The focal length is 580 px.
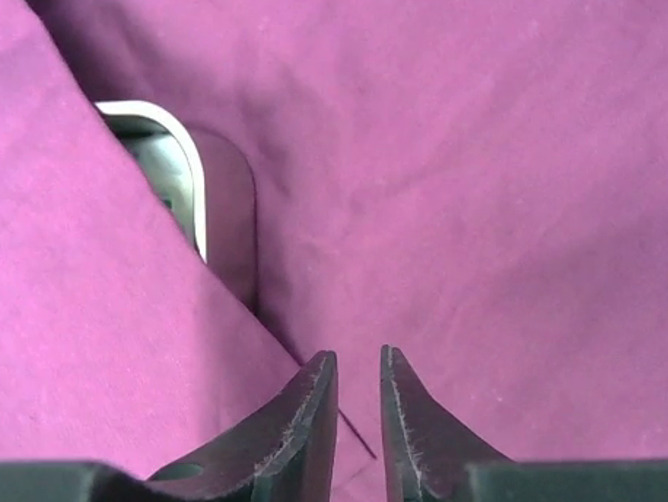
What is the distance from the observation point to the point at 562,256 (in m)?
0.197

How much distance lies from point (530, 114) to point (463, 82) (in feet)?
0.087

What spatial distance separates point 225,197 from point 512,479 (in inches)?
7.63

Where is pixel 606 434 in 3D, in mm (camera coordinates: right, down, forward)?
(97, 65, 195)

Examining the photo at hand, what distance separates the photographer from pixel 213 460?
79 mm

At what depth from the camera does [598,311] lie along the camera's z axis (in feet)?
0.633

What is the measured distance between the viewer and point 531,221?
200 millimetres

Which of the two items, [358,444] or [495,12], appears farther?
[358,444]

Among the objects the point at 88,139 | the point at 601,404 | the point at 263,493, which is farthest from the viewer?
the point at 88,139

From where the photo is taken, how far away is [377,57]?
0.217 m

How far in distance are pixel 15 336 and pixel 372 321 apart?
0.147 m

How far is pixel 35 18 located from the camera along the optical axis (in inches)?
8.94

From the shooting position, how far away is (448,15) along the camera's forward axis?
20.5 centimetres

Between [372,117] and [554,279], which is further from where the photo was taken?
[372,117]

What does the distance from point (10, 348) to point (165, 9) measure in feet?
0.504

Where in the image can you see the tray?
[184, 153]

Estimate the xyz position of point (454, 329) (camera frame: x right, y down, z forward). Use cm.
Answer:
(4.5, 2.9, 21.4)

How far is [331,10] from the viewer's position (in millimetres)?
222
